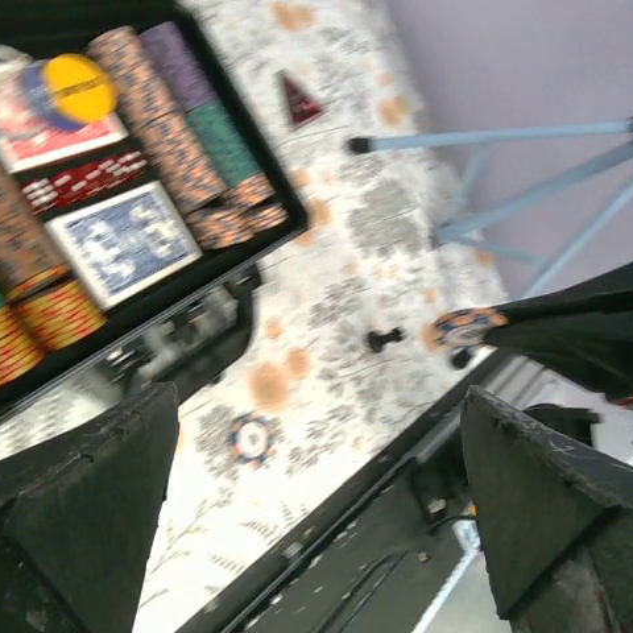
The purple cylinder at (162,40) sits 15.4 in from the gripper's fingertips.
